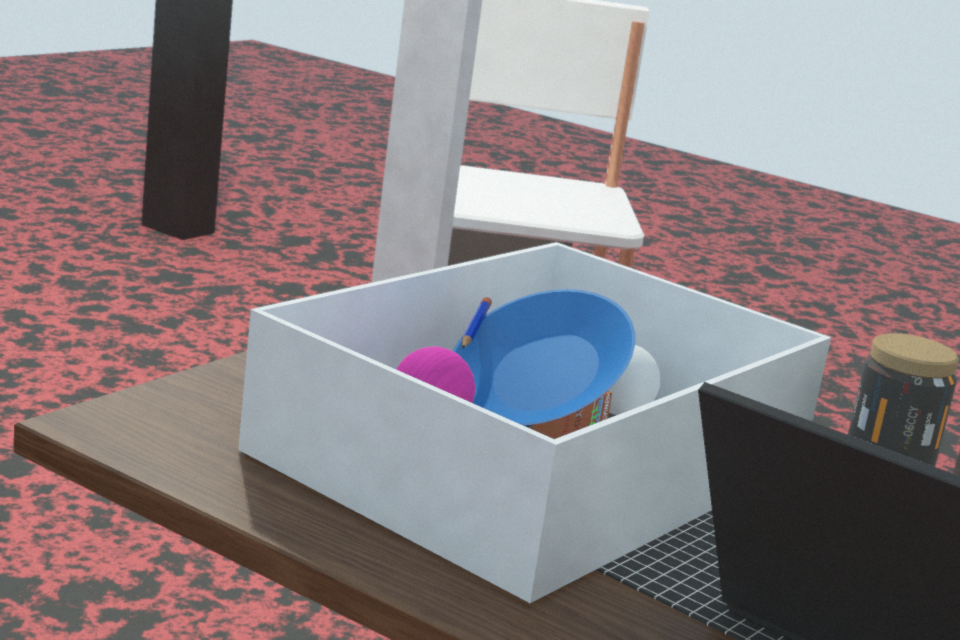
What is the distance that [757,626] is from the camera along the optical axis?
3.437 feet

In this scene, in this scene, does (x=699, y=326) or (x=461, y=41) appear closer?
(x=699, y=326)

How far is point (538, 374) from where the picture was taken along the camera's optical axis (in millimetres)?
1274

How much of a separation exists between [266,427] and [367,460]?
0.358ft

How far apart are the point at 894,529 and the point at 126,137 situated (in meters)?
4.467

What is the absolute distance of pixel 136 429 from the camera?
1222mm

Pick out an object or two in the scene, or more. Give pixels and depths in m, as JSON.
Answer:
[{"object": "plate", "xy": [548, 354], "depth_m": 1.289}, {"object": "jar", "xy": [905, 395], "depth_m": 1.255}]

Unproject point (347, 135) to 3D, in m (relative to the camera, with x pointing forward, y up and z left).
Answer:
(5.538, 0.680, 0.489)

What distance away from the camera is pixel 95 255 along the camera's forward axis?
382.7 cm

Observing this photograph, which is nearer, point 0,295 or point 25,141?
point 0,295

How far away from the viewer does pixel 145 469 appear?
45.50 inches

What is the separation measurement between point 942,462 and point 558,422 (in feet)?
7.262

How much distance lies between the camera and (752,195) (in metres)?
5.495

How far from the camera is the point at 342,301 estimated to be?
124.1cm

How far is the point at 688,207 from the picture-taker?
17.007 feet

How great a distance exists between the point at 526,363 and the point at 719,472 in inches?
13.79

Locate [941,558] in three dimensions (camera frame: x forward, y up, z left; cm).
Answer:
(88.0, -14.0, -27.0)

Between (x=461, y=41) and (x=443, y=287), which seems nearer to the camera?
(x=443, y=287)
